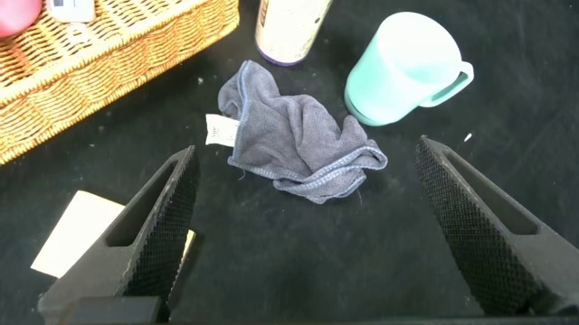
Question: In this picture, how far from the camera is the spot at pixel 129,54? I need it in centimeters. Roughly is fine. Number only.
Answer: 24

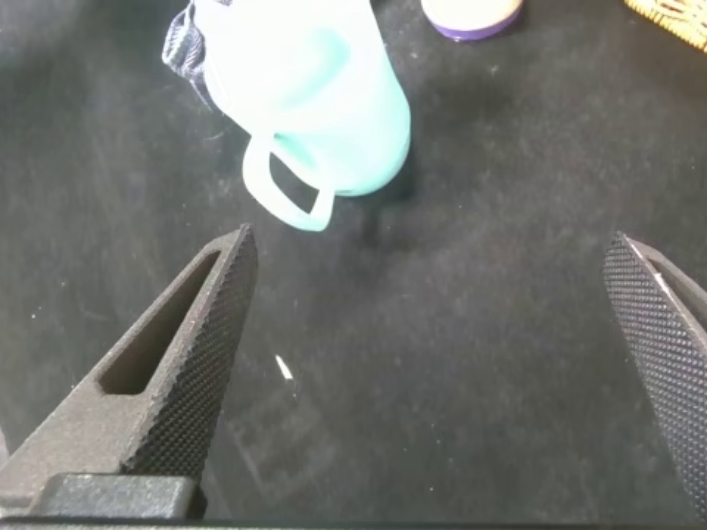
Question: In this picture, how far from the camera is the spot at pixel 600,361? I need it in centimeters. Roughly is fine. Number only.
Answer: 21

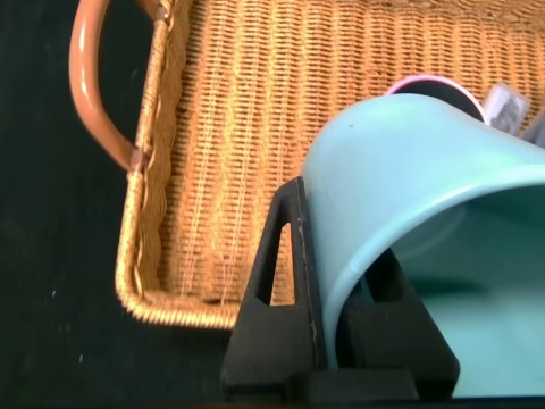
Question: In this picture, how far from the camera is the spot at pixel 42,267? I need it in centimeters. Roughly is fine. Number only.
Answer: 27

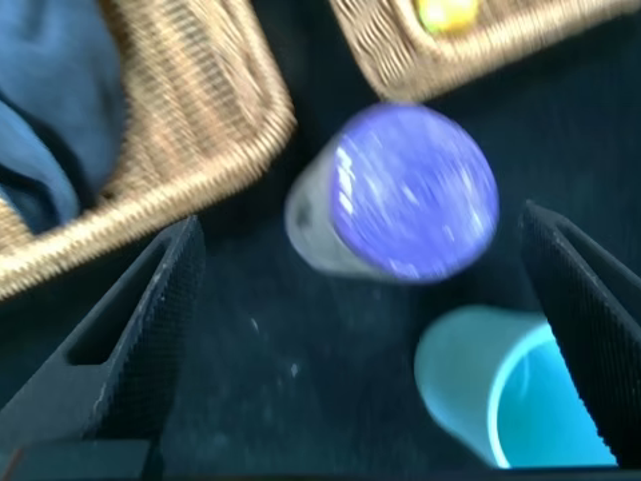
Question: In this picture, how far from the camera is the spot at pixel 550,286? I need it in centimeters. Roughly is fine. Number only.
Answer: 10

